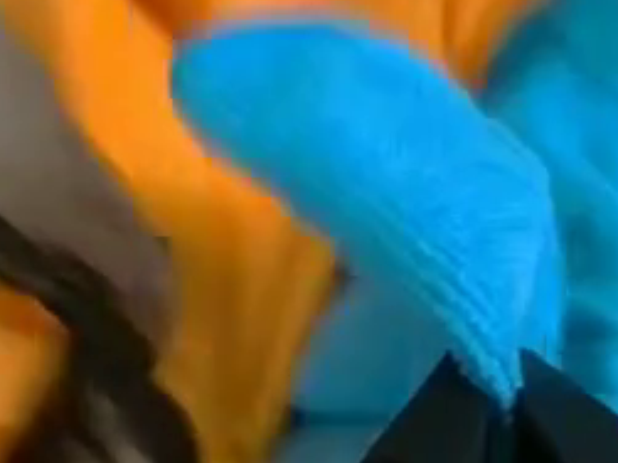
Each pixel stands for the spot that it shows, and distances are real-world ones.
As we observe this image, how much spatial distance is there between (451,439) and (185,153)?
185mm

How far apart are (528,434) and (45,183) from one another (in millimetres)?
265

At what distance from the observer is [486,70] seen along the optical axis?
0.831 feet

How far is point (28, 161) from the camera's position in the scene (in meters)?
0.315

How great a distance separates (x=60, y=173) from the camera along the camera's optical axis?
313 millimetres

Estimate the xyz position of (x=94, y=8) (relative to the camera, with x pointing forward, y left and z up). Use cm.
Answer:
(26.3, 6.6, 7.0)

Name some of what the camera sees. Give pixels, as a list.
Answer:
- teal-blue microfiber towel (434, 208)

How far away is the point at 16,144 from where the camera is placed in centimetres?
31.6

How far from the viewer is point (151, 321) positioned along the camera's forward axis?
0.304 meters

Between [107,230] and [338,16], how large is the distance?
0.119 meters

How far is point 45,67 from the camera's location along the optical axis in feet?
1.032

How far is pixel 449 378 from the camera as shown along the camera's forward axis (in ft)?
0.304

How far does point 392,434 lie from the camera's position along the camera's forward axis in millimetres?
78

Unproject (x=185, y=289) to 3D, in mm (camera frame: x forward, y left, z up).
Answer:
(247, 36, -17)

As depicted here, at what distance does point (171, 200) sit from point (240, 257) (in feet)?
0.089
